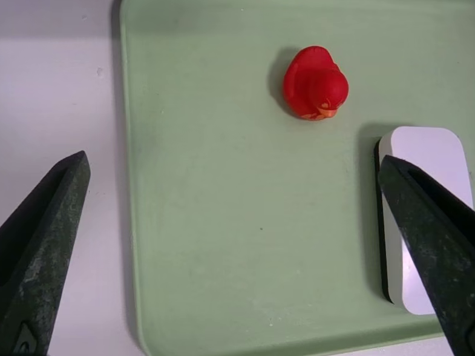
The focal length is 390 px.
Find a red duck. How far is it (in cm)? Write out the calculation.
Position in the image: (316, 84)
Opposite edges: (293, 58), (333, 116)
Span in the image = √((333 - 293)² + (116 - 58)²) = 70 px
Physical span ≈ 4.9 cm
Depth = focal length · physical span / span in the image = 390 · 4.9 / 70 = 27.3 cm
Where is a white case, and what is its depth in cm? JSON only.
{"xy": [429, 158], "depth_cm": 27.2}
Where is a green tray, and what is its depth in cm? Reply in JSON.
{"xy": [211, 230], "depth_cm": 26.2}
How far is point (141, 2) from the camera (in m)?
0.270
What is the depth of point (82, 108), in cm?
25.7
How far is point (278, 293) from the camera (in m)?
0.266
